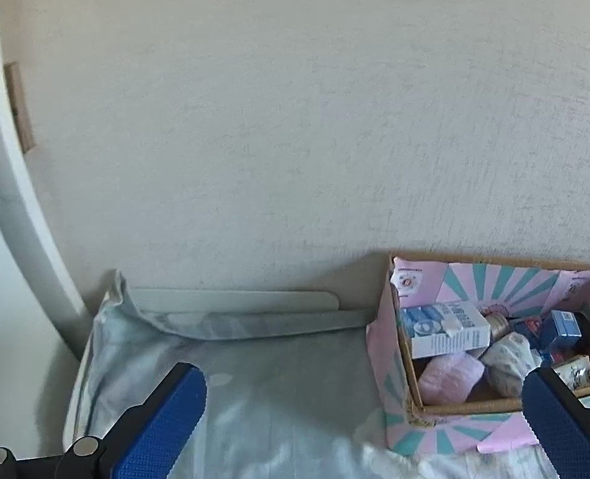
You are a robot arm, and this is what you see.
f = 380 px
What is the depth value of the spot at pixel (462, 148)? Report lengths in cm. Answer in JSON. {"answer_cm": 30.3}
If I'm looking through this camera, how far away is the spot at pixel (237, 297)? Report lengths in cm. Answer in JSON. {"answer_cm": 43.2}
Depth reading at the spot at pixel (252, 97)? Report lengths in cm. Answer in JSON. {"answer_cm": 29.0}
